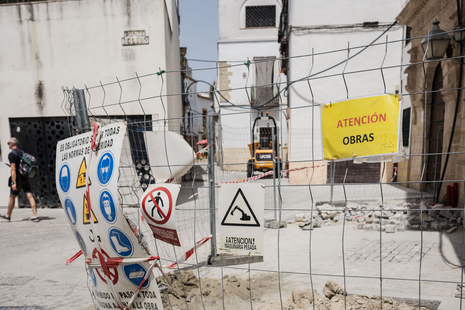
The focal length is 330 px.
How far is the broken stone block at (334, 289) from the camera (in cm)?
314.8
